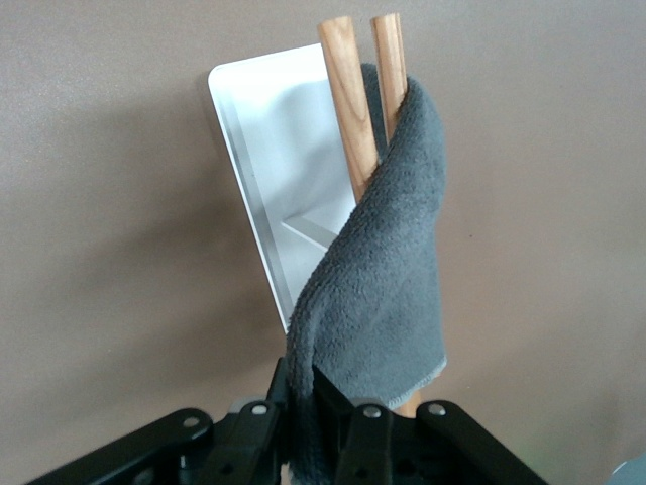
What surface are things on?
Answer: A plain beige-brown surface
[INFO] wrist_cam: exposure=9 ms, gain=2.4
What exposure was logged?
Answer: 9 ms
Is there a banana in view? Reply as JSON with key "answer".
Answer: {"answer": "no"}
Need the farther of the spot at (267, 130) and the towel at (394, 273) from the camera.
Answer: the spot at (267, 130)
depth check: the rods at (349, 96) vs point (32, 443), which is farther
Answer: point (32, 443)
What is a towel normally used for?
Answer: It is used for drying or wiping things.
